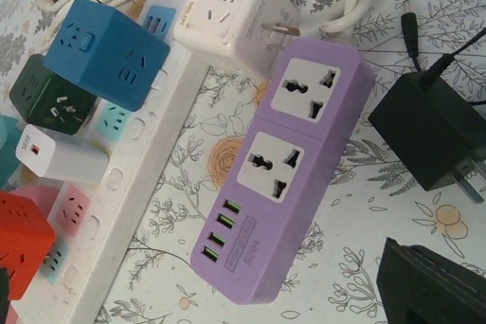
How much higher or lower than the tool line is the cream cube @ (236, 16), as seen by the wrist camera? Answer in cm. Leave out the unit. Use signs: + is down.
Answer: -2.6
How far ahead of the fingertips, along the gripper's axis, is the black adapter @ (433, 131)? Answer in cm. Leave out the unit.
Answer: 10.0
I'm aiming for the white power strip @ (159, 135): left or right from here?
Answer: left
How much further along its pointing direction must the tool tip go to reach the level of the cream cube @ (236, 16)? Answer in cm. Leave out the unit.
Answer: 18.5
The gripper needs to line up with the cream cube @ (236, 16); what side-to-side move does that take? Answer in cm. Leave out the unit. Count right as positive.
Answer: +2.0
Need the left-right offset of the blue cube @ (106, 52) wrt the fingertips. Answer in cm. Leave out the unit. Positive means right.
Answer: -6.7
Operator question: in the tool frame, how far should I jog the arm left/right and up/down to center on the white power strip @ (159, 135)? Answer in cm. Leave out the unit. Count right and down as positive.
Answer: [-3.3, +6.5]
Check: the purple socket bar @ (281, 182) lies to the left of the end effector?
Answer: No.
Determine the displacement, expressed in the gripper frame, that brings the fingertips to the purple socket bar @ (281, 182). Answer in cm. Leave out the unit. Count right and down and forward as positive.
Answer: [+4.5, +5.5, +12.5]
